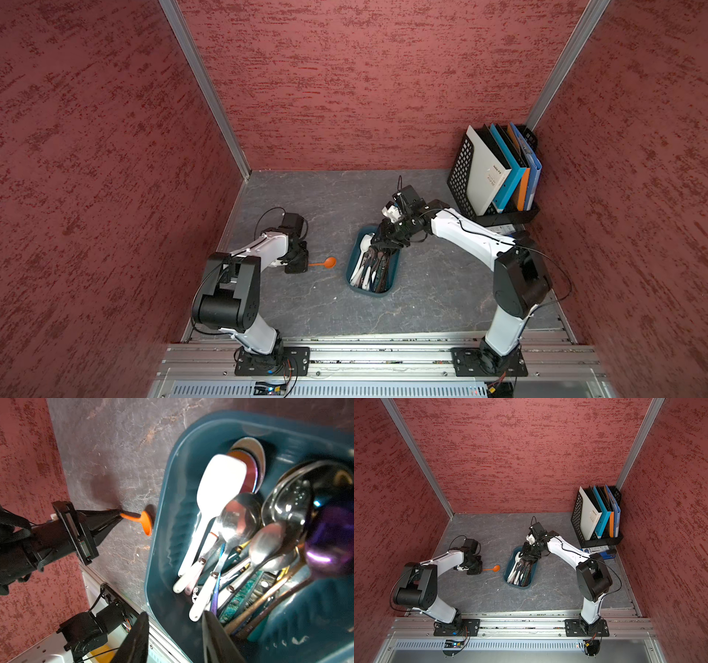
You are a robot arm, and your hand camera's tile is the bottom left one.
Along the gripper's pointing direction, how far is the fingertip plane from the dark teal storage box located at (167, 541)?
about 10.5 cm

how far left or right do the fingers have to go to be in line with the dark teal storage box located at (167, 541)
left 1.1 cm

